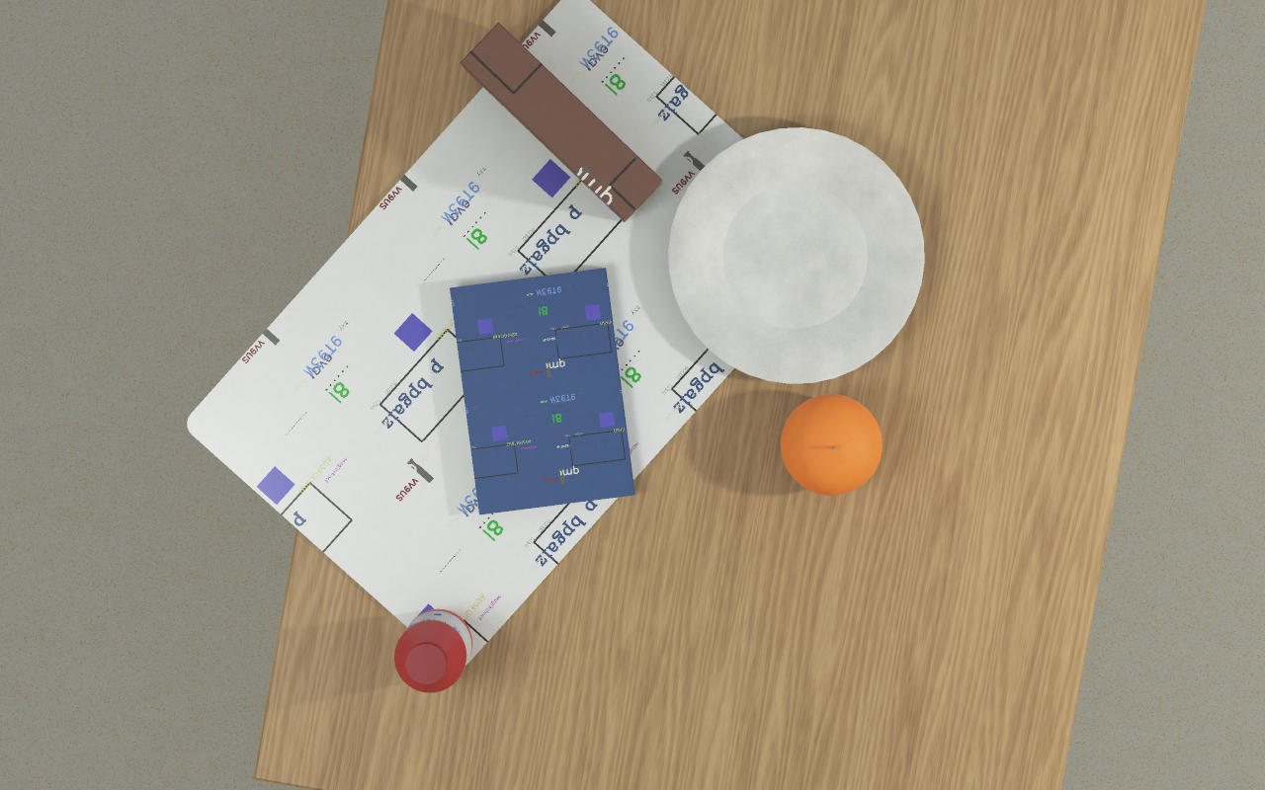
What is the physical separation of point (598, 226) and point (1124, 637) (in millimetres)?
920

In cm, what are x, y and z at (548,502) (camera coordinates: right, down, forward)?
(-6.5, 8.4, 217.6)

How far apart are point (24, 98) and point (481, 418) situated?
0.876 meters

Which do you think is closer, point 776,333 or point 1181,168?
point 776,333

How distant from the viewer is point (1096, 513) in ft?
7.192

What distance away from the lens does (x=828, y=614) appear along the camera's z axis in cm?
219.6

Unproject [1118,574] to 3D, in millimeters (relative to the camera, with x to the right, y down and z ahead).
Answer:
(493, 182, 2834)

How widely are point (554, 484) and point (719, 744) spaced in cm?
24.4

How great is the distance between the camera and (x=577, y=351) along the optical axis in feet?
7.124

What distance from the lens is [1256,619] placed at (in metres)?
2.835

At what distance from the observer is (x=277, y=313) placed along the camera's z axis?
2.828 meters

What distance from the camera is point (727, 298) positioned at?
7.146 feet

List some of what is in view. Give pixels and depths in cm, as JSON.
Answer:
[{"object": "plate", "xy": [796, 255], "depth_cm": 217.9}, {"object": "book", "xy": [543, 391], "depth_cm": 217.3}]

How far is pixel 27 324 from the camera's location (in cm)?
283.0

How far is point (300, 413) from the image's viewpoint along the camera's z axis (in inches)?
86.19

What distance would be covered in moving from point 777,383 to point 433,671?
35.8 centimetres

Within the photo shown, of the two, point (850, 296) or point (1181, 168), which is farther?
point (1181, 168)
